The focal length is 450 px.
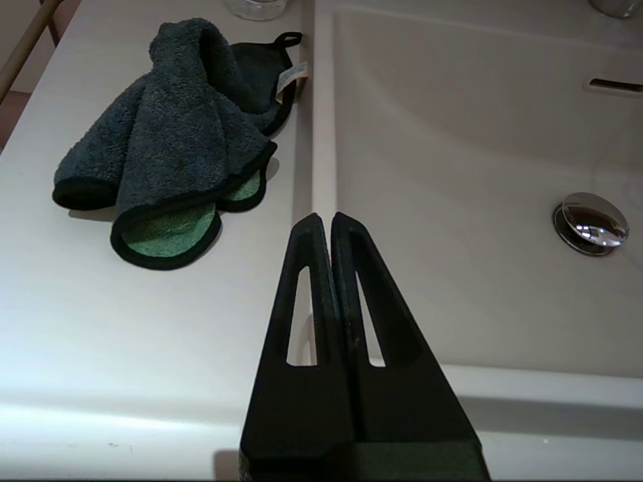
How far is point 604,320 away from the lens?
38.4 centimetres

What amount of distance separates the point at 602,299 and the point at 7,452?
0.442 metres

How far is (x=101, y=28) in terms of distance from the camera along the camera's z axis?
446mm

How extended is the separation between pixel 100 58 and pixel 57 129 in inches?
4.04

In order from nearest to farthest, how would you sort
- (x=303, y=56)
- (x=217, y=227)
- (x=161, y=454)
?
1. (x=161, y=454)
2. (x=217, y=227)
3. (x=303, y=56)

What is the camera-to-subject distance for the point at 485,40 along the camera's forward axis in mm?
444

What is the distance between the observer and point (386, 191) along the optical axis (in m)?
0.427

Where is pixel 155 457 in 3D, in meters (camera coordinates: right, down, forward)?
(-0.089, 0.117, 0.235)

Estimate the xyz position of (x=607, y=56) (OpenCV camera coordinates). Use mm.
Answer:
(272, -177, 455)

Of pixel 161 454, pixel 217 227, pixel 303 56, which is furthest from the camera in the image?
pixel 303 56

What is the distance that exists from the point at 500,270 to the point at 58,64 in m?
0.440

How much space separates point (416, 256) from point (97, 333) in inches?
9.98

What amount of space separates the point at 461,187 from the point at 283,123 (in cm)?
18.9

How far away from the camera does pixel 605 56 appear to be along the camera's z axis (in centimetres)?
45.5

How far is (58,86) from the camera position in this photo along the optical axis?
38.9 centimetres

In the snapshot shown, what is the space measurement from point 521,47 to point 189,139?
1.109ft

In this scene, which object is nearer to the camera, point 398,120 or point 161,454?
point 161,454

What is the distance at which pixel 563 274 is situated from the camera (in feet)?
1.335

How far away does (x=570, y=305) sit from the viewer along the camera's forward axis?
1.271ft

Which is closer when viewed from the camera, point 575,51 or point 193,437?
point 193,437

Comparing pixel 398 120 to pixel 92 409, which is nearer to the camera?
pixel 92 409

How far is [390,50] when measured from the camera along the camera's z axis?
445 mm

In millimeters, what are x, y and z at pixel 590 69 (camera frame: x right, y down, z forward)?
(260, -167, 462)
